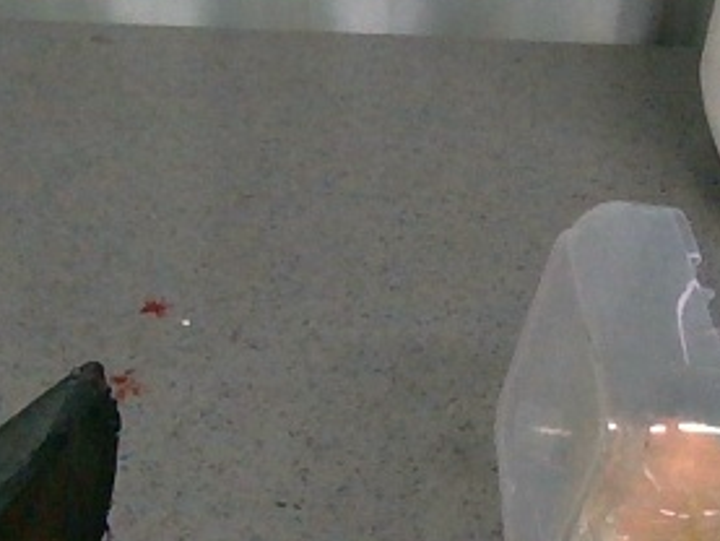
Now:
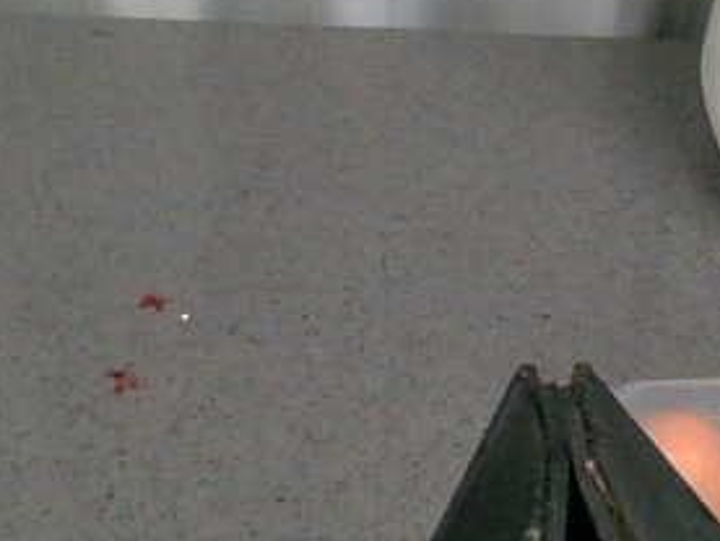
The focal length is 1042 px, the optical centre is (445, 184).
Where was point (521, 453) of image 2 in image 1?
on the gripper
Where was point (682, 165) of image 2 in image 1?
[682, 170]
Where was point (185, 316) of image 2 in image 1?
[187, 321]
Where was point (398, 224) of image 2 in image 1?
[399, 230]
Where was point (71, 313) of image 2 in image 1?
[72, 318]
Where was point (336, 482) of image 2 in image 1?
[336, 487]
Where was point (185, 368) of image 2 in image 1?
[186, 373]
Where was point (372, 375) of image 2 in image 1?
[373, 381]
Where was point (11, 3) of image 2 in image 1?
[13, 9]
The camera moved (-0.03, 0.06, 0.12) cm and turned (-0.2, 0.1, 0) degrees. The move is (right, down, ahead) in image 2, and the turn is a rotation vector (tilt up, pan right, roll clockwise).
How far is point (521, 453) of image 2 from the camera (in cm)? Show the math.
In image 1: it moves with the camera, so can't triangulate
Depth ≈ 8.2 cm
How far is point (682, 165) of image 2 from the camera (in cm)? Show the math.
In image 1: (682, 170)
Lens distortion: small
Without the rotation = (682, 170) rotated by (0.2, -0.1, 0) degrees = (680, 166)
Disparity in x = 680 - 682 = -2 px, too small to triangulate
Depth ≈ 55.4 cm
